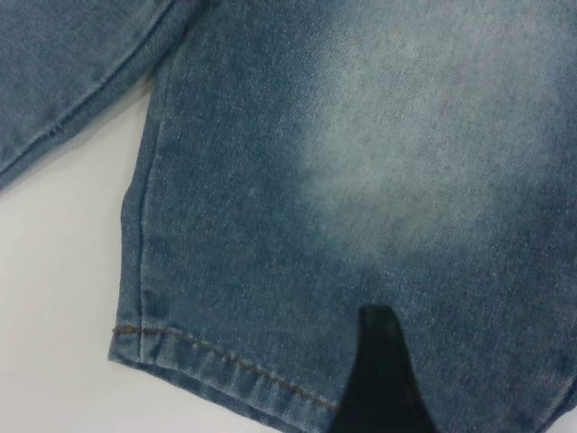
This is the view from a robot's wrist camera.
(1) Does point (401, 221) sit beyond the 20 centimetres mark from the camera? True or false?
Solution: true
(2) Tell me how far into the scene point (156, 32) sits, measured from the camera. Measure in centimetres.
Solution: 24.1 centimetres
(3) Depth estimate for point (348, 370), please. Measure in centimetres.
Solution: 24.7 centimetres
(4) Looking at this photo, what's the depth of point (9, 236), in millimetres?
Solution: 267 millimetres
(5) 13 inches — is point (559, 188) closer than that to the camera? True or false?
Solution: true
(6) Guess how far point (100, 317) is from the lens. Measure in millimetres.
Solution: 264 millimetres
